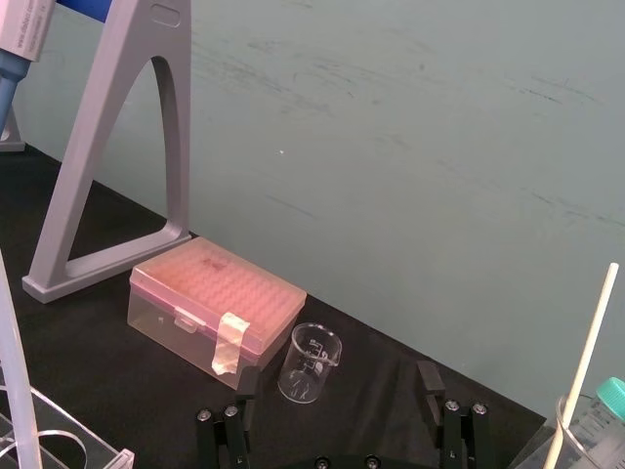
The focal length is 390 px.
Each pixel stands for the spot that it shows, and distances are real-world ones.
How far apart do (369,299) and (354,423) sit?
1.405 ft

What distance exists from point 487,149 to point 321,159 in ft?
0.863

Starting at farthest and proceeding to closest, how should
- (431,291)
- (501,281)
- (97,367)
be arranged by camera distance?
(431,291) > (501,281) > (97,367)

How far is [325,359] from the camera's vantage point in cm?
27.1

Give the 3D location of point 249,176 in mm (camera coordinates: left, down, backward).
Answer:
(125, -121, -722)

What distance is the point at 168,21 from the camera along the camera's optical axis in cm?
27.5

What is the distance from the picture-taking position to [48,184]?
445mm

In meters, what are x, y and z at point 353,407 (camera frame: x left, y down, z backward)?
(-0.029, 0.131, -0.300)

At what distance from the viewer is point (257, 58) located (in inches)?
25.56

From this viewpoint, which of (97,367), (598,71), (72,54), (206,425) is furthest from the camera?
(72,54)

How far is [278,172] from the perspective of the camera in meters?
0.699

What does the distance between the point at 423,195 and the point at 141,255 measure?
0.434m

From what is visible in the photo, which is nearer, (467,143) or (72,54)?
(467,143)

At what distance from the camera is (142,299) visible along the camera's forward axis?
0.933 ft

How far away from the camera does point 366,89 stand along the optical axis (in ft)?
1.978

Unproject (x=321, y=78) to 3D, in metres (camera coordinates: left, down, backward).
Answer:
(-0.009, -0.263, -0.623)

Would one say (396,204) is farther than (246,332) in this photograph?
Yes

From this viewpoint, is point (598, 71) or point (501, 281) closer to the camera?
point (598, 71)

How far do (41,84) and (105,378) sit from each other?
2.759 ft

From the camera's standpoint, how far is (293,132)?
66.7 cm

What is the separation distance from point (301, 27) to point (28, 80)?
2.091ft

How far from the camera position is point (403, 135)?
0.604 metres

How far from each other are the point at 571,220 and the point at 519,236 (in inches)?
2.86
